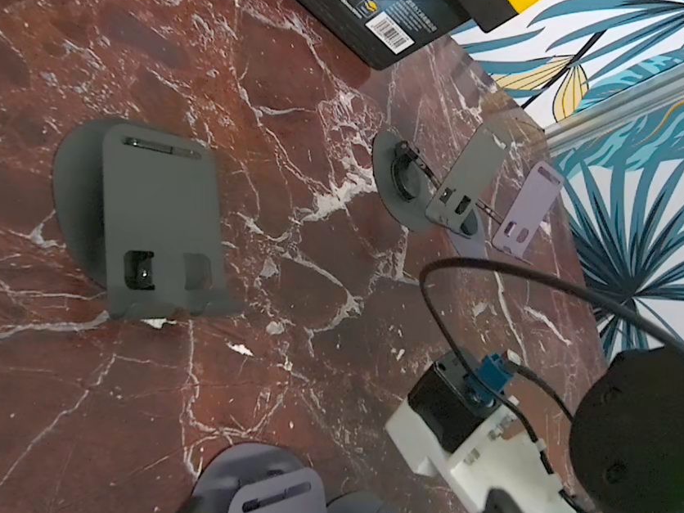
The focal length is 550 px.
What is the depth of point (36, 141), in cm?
23.3
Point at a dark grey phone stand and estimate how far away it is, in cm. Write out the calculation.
Position in the image: (137, 205)
Edges: (63, 234), (219, 207)
Span in pixels = √((219 − 63)² + (234 − 207)²) = 158 px
Physical span ≈ 6.9 cm
Depth = focal length × physical span ÷ span in pixels = 550 × 6.9 ÷ 158 = 24.0 cm
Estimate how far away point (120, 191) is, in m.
0.234
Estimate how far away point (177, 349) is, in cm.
25.2
